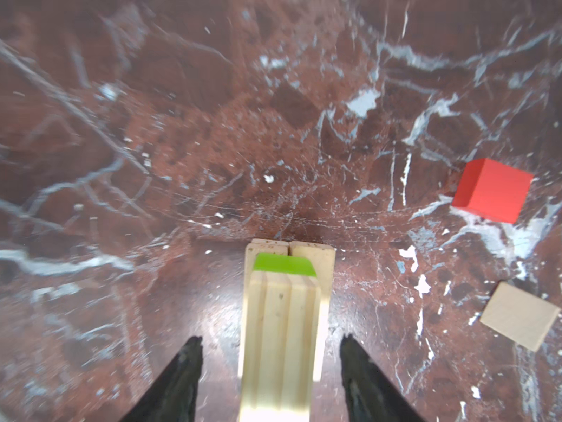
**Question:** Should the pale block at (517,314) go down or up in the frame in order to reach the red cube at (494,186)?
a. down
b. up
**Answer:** b

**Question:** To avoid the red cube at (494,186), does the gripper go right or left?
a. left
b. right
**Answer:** a

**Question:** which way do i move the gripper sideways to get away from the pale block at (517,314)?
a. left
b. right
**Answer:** a

